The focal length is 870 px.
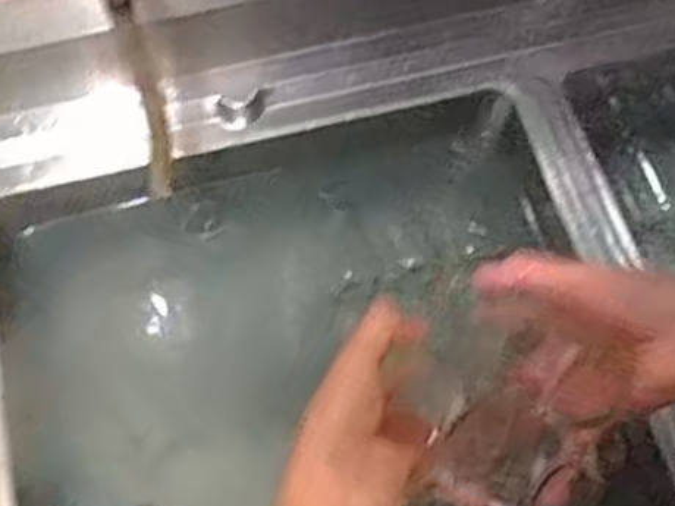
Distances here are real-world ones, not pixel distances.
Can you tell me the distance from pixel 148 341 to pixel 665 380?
57.8 centimetres

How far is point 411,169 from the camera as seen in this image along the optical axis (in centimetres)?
83.4

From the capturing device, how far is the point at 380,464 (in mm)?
456

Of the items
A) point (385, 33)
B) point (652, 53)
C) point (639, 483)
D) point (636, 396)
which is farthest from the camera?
point (652, 53)

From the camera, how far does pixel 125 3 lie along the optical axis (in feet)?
1.689

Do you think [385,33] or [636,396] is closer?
[636,396]

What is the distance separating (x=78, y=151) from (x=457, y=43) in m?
0.368

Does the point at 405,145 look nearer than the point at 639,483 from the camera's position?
No

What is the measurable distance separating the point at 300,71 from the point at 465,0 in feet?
0.571

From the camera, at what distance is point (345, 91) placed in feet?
2.661

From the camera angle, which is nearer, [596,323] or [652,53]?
[596,323]

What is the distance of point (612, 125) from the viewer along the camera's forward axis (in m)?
0.901

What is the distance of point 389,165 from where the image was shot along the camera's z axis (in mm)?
833

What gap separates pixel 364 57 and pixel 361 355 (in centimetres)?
41.0

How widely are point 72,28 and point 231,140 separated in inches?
6.80

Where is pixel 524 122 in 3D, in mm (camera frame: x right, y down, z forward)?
(170, -120, 810)

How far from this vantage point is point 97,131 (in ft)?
2.546

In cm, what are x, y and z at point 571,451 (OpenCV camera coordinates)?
(12.4, 10.5, 49.0)

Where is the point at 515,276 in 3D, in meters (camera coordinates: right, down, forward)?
(0.105, 0.013, 0.531)

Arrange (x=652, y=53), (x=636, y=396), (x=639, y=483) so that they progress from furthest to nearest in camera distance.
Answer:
(x=652, y=53) > (x=639, y=483) > (x=636, y=396)

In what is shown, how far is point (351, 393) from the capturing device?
0.461m

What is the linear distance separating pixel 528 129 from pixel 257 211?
0.267 m

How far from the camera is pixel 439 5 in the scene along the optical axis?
811 mm
